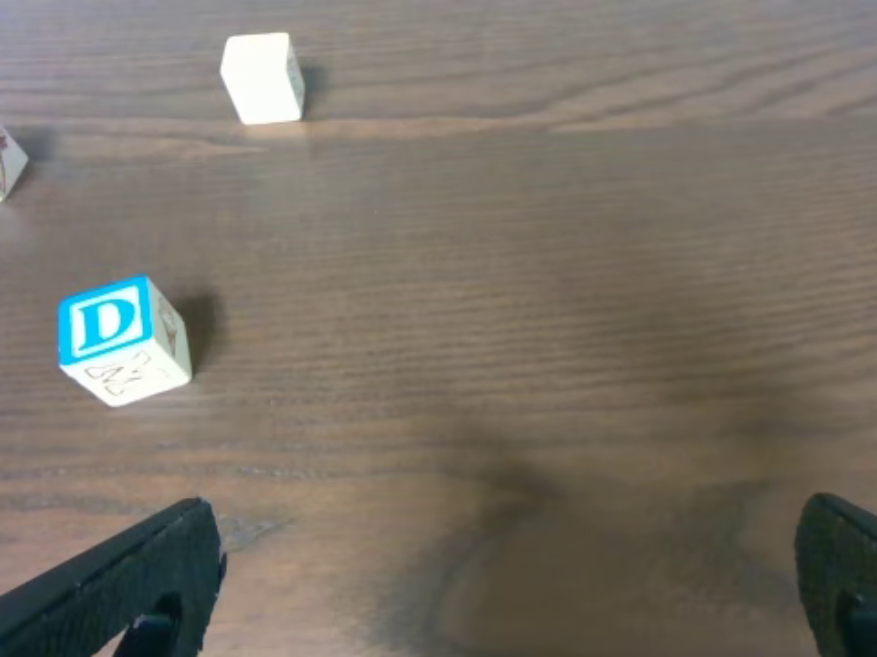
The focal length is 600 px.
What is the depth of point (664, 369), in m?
0.219
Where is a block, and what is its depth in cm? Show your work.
Location: (125, 356)
Edge pixels: (104, 287), (138, 399)
Size in pixels = √((138 − 104)² + (399 − 287)²) = 117 px
Real size ≈ 4.1 cm
Depth = focal length × real size ÷ size in pixels = 600 × 4.1 ÷ 117 = 21.0 cm
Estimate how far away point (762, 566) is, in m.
0.181
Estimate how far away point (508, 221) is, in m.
0.260
